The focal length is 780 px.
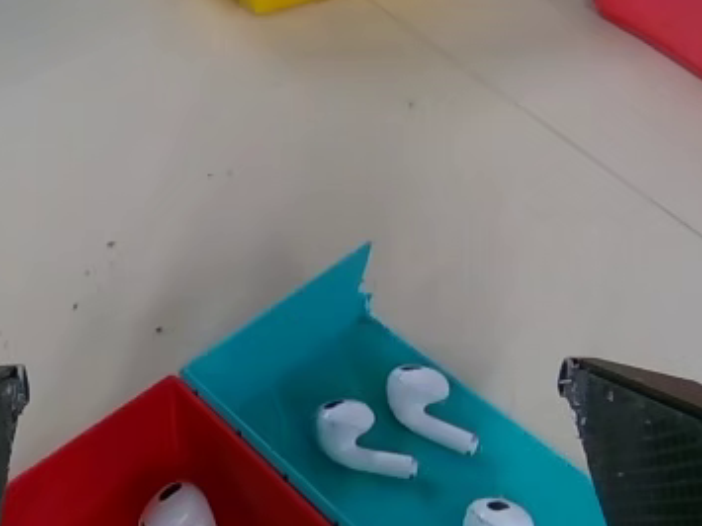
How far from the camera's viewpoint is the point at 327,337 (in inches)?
9.65

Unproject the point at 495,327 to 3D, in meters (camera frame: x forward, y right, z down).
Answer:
(0.276, 0.049, 0.023)

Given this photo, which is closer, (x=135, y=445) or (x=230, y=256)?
(x=135, y=445)

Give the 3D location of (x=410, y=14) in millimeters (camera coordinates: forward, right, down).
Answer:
(431, 30, -131)

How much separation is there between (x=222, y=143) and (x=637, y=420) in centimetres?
27.4

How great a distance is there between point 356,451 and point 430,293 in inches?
3.32

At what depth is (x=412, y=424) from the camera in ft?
0.74

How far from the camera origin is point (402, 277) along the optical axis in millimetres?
288

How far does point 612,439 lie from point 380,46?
338 mm

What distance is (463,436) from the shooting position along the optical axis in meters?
0.22

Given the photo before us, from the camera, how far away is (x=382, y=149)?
34.6cm

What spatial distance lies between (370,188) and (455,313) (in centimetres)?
7.3

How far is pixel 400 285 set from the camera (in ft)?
0.94

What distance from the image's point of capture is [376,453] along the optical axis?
0.21 metres

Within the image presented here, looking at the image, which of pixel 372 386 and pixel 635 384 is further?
pixel 372 386

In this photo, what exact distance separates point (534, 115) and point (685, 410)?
1.021 ft

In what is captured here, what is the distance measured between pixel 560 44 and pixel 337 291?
0.813 feet

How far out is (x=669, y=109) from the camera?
388 millimetres

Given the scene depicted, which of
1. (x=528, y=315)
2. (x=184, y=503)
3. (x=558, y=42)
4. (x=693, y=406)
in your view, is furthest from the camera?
(x=558, y=42)

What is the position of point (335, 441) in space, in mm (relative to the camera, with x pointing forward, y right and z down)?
(214, -5, 50)

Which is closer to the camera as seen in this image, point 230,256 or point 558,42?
point 230,256

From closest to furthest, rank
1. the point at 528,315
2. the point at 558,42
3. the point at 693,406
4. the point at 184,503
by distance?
the point at 693,406 → the point at 184,503 → the point at 528,315 → the point at 558,42

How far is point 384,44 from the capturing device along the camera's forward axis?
40.9 cm
